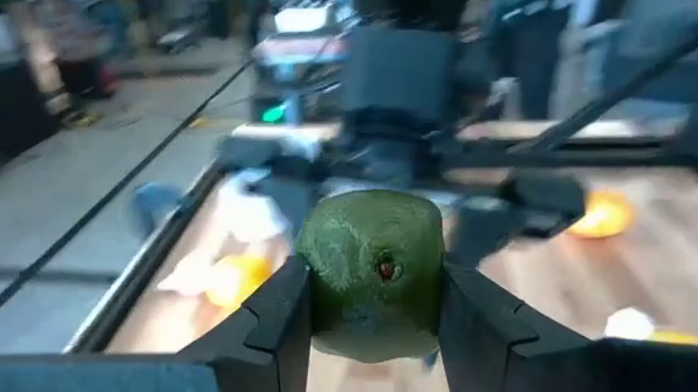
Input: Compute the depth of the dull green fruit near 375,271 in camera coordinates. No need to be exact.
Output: about 9 centimetres
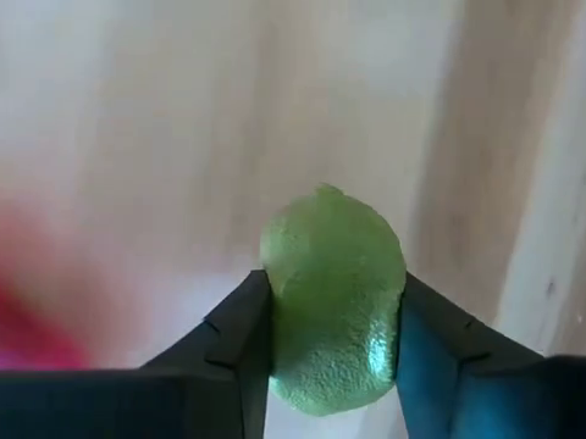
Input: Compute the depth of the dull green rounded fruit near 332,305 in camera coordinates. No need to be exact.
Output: about 9 centimetres
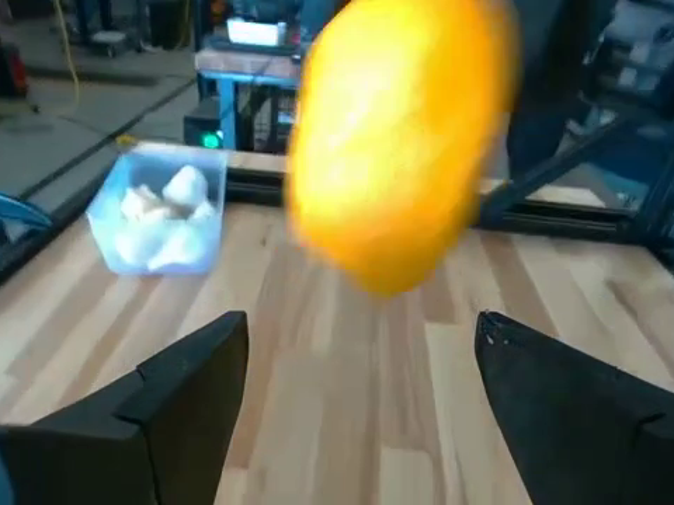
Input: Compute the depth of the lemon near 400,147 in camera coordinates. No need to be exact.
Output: about 10 centimetres
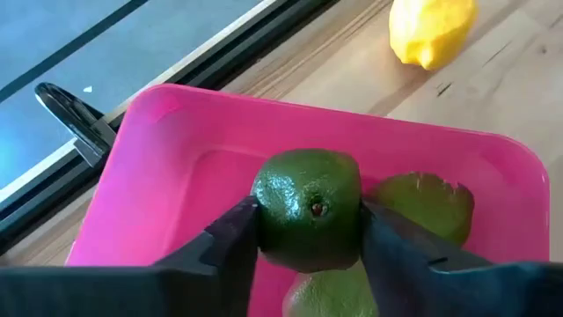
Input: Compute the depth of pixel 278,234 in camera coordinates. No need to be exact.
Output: about 9 centimetres
